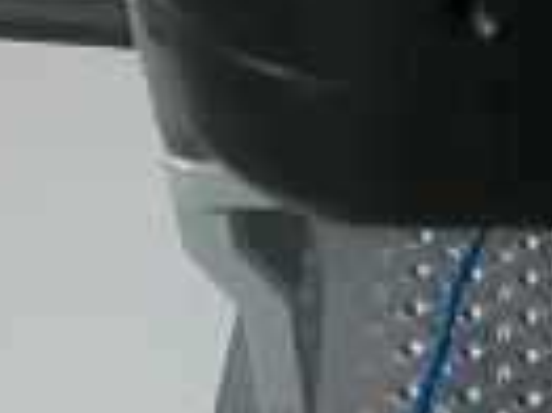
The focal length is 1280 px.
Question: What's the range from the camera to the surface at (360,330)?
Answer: It's 444 millimeters away.

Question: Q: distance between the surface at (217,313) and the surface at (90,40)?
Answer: Estimated: 229 millimeters.

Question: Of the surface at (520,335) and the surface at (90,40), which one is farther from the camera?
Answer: My answer is the surface at (90,40).

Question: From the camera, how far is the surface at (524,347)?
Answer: Roughly 433 millimeters from the viewpoint.

